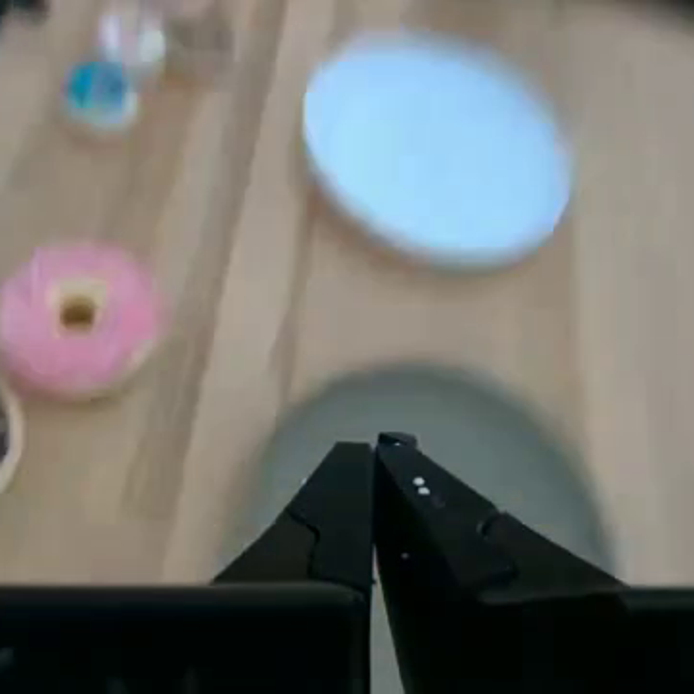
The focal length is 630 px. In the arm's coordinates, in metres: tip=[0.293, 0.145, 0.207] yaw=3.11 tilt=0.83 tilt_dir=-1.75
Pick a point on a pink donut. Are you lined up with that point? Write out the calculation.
Pink donut: pixel (78, 317)
Where the gripper would land if lowered vertically: (259, 583)
Error right in the image ~ -0.100 m
Error up in the image ~ 0.123 m
Image right, in the arm's axes = (cos(yaw), sin(yaw)) = (cos(3.11), sin(3.11)) = (-1.000, 0.032)
Image up, in the arm's axes = (-sin(yaw), cos(yaw)) = (-0.032, -1.000)
Move = error right * image right + error up * image up = -0.100 * (-1.000, 0.032) + 0.123 * (-0.032, -1.000) = (0.096, -0.126) m
New position = tip + move = (0.293, 0.145) + (0.096, -0.126) = (0.389, 0.019) m
Distance to move = sqrt(0.096**2 + (-0.126)**2) = 0.158 m
Lined up (within 0.02 m)? 0.158 >= 0.02, so no
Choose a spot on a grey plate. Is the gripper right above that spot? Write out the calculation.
Grey plate: pixel (480, 434)
Where the gripper would land if lowered vertically: (259, 583)
Error right in the image ~ 0.122 m
Error up in the image ~ 0.082 m
Image right, in the arm's axes = (cos(yaw), sin(yaw)) = (cos(3.11), sin(3.11)) = (-1.000, 0.032)
Image up, in the arm's axes = (-sin(yaw), cos(yaw)) = (-0.032, -1.000)
Move = error right * image right + error up * image up = 0.122 * (-1.000, 0.032) + 0.082 * (-0.032, -1.000) = (-0.125, -0.078) m
New position = tip + move = (0.293, 0.145) + (-0.125, -0.078) = (0.168, 0.067) m
Distance to move = sqrt((-0.125)**2 + (-0.078)**2) = 0.147 m
Lined up (within 0.02 m)? 0.147 >= 0.02, so no
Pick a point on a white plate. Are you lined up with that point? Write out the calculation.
White plate: pixel (436, 155)
Where the gripper would land if lowered vertically: (259, 583)
Error right in the image ~ 0.109 m
Error up in the image ~ 0.278 m
Image right, in the arm's axes = (cos(yaw), sin(yaw)) = (cos(3.11), sin(3.11)) = (-1.000, 0.032)
Image up, in the arm's axes = (-sin(yaw), cos(yaw)) = (-0.032, -1.000)
Move = error right * image right + error up * image up = 0.109 * (-1.000, 0.032) + 0.278 * (-0.032, -1.000) = (-0.118, -0.275) m
New position = tip + move = (0.293, 0.145) + (-0.118, -0.275) = (0.175, -0.130) m
Distance to move = sqrt((-0.118)**2 + (-0.275)**2) = 0.299 m
Lined up (within 0.02 m)? 0.299 >= 0.02, so no
